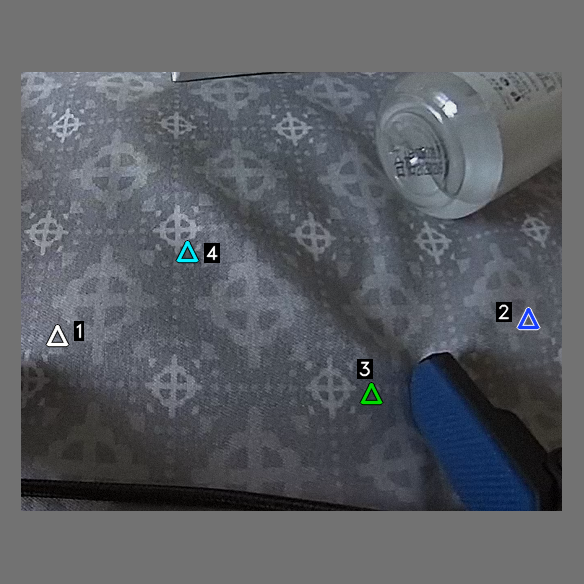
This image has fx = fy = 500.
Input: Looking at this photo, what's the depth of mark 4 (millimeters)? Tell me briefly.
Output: Somewhere near 120 mm.
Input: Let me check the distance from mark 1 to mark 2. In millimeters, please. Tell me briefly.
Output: Estimated: 116 mm.
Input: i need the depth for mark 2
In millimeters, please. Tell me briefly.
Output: Somewhere near 121 mm.
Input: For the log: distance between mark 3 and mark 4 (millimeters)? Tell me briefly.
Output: Somewhere around 55 mm.
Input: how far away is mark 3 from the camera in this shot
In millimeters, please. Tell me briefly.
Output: Depth: 109 mm.
